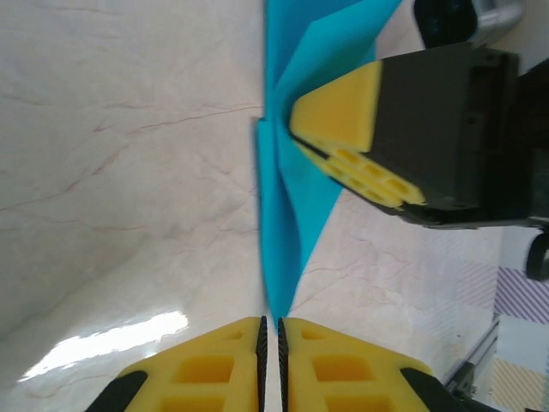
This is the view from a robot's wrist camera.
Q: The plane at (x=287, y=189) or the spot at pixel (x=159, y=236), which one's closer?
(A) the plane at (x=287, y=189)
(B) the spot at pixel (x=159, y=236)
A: B
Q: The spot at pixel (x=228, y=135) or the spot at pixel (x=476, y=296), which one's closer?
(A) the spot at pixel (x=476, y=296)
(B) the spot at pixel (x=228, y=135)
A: B
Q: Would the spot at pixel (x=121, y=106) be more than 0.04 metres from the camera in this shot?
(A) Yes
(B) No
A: A
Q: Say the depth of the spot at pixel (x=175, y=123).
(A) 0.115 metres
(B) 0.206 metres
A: A
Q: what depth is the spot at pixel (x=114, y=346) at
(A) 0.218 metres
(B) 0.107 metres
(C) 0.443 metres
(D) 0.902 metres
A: B
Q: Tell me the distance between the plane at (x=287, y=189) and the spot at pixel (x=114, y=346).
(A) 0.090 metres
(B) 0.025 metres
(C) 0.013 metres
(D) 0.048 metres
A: A
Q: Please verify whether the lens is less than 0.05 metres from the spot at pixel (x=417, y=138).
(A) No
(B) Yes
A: A
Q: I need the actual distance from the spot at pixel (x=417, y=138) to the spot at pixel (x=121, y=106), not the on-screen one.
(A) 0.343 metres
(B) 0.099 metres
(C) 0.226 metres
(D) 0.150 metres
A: B
